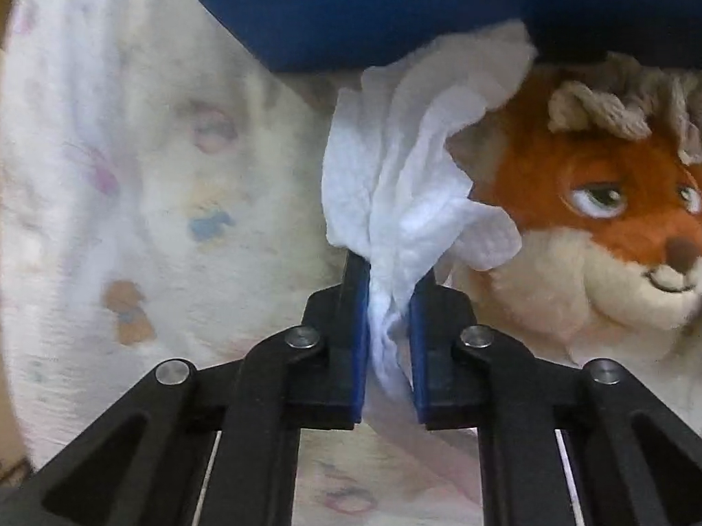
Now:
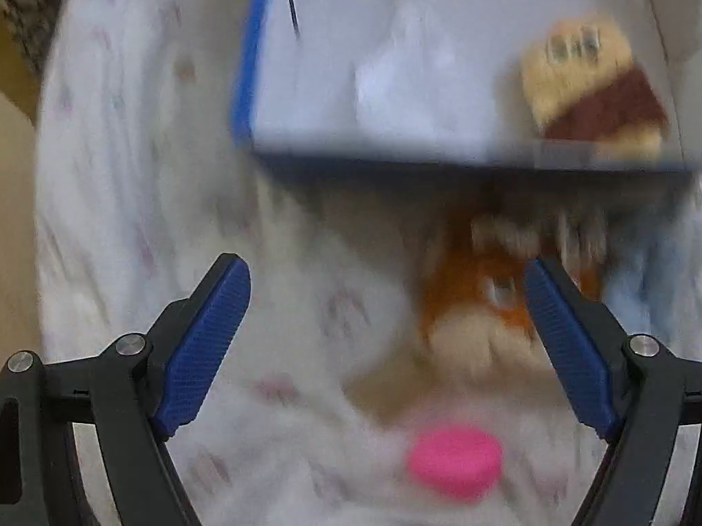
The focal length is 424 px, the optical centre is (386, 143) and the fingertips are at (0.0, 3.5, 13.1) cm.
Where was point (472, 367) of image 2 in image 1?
[559, 326]
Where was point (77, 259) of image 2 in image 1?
[27, 195]
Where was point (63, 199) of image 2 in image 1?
[16, 125]
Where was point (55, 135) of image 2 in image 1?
[16, 56]
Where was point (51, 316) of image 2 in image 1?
[5, 269]
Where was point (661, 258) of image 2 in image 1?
out of view
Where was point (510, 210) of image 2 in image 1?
[601, 84]
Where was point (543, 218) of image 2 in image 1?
[647, 91]
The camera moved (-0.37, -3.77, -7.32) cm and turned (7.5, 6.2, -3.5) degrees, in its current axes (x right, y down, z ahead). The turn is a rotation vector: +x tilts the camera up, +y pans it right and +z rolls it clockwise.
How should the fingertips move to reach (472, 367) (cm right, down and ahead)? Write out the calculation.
Match in image 1: (559, 326)
Lens distortion: too large to triangulate
Depth ≈ 18.8 cm
Right of the camera ≈ 4.3 cm
Down from the camera ≈ 11.2 cm
Offset = (right, down, depth) - fingertips = (4.3, 11.2, 18.8) - (0.0, 3.5, 13.1) = (4.3, 7.7, 5.7) cm
Would the fingertips close on that exact spot? no
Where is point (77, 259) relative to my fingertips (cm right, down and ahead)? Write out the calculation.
Match in image 1: (27, 195)
Lens distortion: too large to triangulate
Depth ≈ 19.8 cm
Right of the camera ≈ -18.6 cm
Down from the camera ≈ 7.0 cm
Offset = (right, down, depth) - fingertips = (-18.6, 7.0, 19.8) - (0.0, 3.5, 13.1) = (-18.6, 3.5, 6.7) cm
Would the fingertips close on that exact spot? no
